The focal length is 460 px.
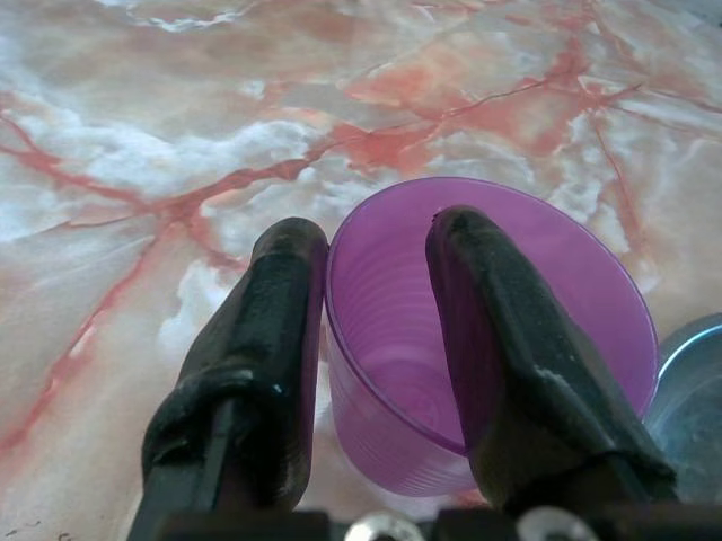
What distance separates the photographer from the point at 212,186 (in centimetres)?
23.9

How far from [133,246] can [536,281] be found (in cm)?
18.9

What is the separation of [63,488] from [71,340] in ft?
0.179

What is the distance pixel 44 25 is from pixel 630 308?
0.395m

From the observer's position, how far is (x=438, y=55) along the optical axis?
0.370 m

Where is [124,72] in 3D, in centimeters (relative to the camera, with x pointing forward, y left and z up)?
(29.7, 15.2, 12.4)

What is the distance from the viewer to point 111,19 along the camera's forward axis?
340mm

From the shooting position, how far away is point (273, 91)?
30.4 centimetres

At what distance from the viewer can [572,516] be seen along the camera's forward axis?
0.198 ft

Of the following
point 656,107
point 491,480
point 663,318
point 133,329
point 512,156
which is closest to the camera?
point 491,480

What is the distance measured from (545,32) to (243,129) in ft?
1.056

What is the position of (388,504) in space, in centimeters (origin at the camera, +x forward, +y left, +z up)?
(15.2, -1.0, -8.0)

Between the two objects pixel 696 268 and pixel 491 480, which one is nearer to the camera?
pixel 491 480

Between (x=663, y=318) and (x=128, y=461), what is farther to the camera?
(x=663, y=318)

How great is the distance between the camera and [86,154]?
24.2 centimetres

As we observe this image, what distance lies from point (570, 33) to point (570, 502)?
1.576ft

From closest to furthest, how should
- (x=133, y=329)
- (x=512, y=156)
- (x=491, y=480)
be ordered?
(x=491, y=480)
(x=133, y=329)
(x=512, y=156)

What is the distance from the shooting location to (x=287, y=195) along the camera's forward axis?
9.51 inches

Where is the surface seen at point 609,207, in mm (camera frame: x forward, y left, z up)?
(276, -152, 34)

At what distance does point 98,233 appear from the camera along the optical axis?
0.690ft

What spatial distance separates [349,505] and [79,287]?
0.455 feet

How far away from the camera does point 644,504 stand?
5.7cm

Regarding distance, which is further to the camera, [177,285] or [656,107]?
[656,107]
